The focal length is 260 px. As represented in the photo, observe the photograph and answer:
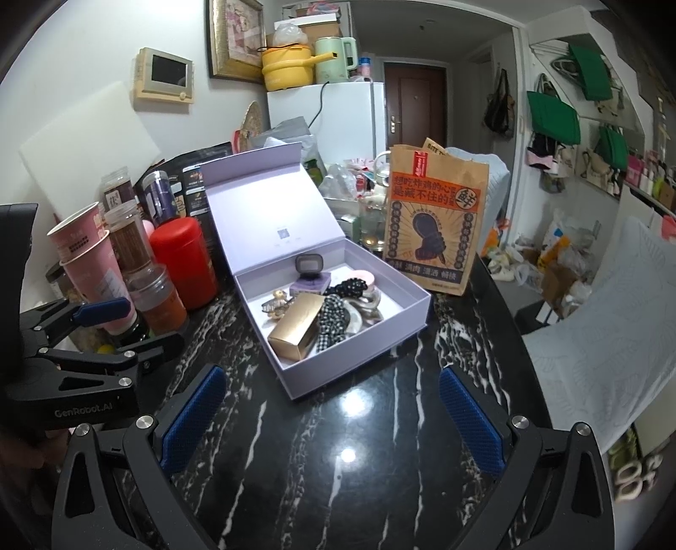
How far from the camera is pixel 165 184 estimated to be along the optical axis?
405mm

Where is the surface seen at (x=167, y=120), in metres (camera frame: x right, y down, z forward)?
(-0.451, -0.461, 0.493)

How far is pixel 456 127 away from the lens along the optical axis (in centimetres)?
276.7

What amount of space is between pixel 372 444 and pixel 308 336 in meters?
0.158

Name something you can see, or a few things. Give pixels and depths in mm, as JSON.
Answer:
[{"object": "gold box", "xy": [298, 324], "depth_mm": 337}, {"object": "dotted scrunchie", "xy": [347, 288], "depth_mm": 372}, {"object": "checked scrunchie", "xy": [332, 324], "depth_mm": 345}, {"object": "red canister", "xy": [184, 262], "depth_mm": 385}, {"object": "purple box", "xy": [310, 284], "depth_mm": 420}, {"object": "open lilac box", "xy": [397, 326], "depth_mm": 331}]

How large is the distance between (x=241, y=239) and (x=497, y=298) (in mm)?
480

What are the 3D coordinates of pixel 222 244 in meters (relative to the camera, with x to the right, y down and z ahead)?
(-0.195, -0.078, 0.428)

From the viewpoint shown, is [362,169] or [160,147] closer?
[160,147]

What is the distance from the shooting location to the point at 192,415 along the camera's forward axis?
7.9 cm

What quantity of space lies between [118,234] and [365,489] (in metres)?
0.455

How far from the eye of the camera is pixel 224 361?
1.125 ft

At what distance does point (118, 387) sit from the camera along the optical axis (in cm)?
8.3

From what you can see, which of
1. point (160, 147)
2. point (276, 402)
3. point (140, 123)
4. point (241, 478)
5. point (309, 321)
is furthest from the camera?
point (160, 147)

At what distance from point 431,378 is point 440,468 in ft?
0.389

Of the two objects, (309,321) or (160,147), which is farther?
(160,147)

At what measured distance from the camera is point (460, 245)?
37.3 centimetres

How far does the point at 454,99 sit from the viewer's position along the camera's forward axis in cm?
261.1

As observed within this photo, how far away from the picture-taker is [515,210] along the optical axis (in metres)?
1.596
